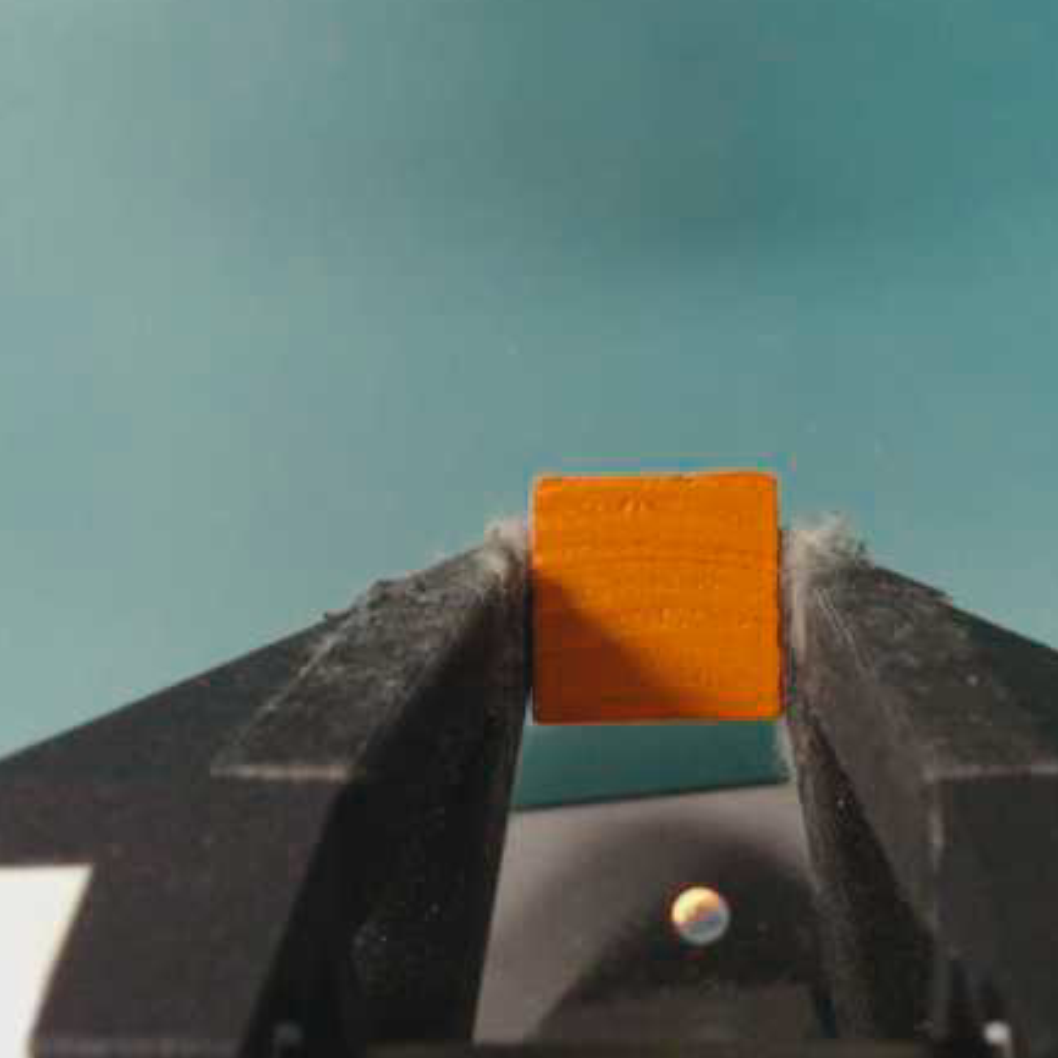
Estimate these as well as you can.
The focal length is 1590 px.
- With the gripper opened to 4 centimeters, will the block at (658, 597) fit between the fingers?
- yes
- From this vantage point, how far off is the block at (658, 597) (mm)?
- 139 millimeters
